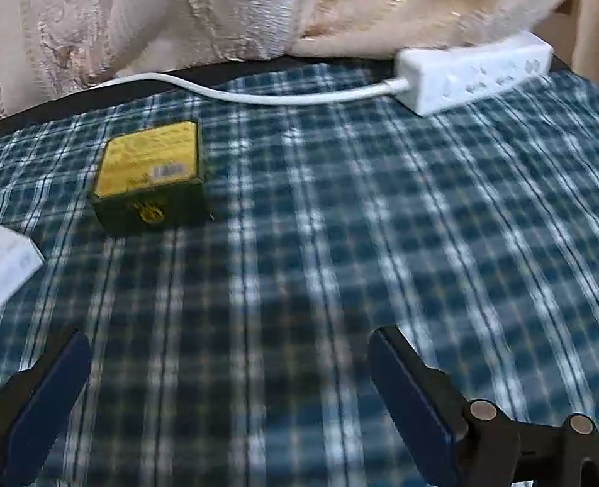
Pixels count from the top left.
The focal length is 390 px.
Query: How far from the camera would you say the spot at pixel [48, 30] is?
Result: About 262 millimeters.
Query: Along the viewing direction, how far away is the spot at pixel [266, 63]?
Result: About 324 millimeters.
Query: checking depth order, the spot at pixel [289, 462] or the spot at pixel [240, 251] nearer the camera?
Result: The spot at pixel [289, 462].
